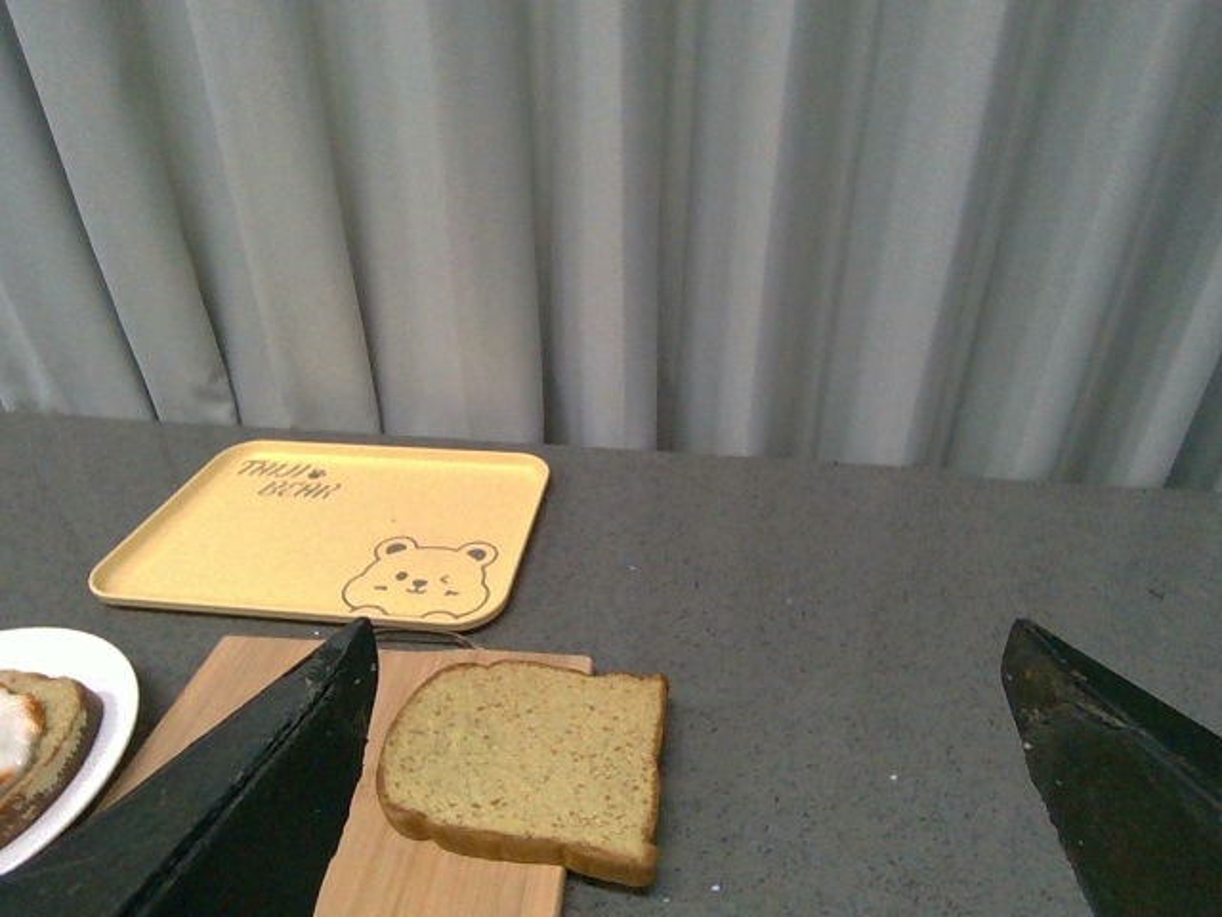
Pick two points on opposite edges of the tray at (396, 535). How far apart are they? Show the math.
Real size ≈ 31.0 cm
Edges: (143, 524), (526, 544)
Size in pixels = √((526 - 143)² + (544 - 524)²) = 384 px
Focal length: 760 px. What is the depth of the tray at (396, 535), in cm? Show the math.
Distance from the camera = focal length · real size / size in pixels = 760 · 31.0 / 384 = 61.4 cm
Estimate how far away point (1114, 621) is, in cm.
52.1
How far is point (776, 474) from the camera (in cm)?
69.3
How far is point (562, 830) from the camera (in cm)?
35.7
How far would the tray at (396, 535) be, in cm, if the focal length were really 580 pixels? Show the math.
Distance from the camera = focal length · real size / size in pixels = 580 · 31.0 / 384 = 46.8 cm
